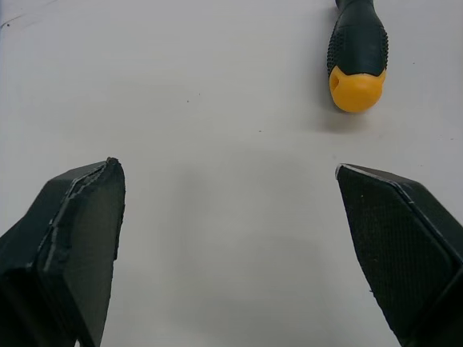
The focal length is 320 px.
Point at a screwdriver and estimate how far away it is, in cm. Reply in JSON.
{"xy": [359, 40], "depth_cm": 15.1}
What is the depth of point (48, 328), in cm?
6.1
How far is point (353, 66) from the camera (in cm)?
14.6
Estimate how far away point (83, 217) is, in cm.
6.5
